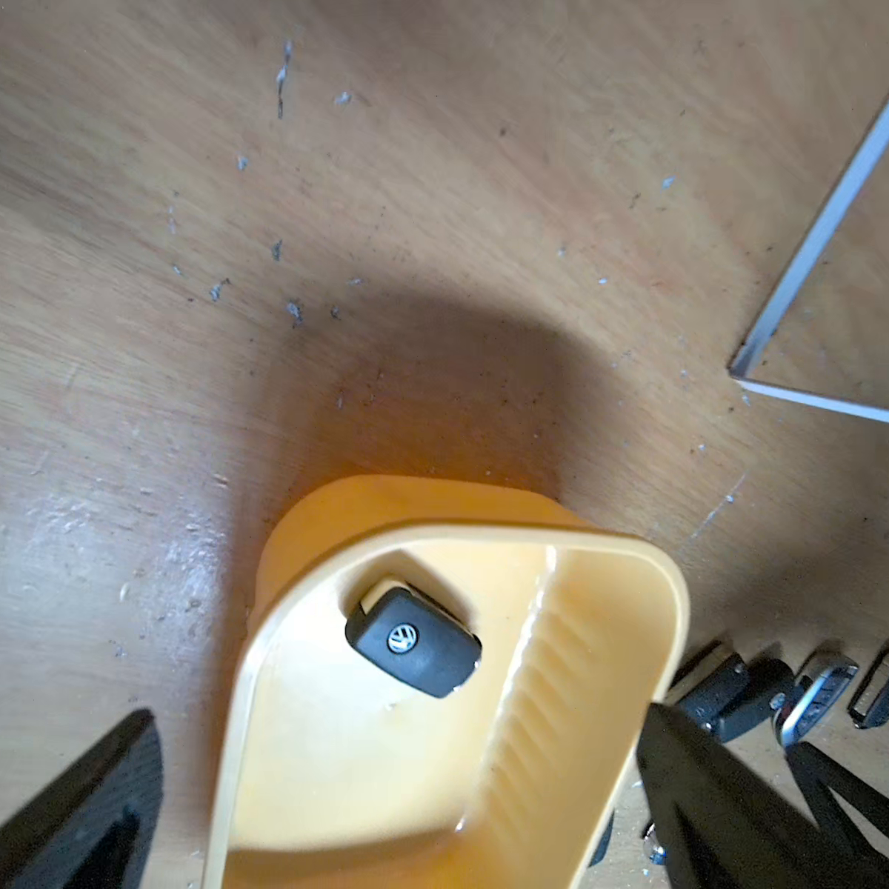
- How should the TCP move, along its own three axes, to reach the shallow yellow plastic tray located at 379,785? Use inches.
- The hand-frame displacement from the fingertips to the shallow yellow plastic tray located at 379,785 is 0.3 inches to the left, 7.1 inches down and 3.9 inches forward.
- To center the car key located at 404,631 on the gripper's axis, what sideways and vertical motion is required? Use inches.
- The sideways and vertical offset from the gripper's axis to the car key located at 404,631 is 0.2 inches to the right and 2.7 inches down.
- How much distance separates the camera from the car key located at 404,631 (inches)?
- I'd say 8.2 inches.
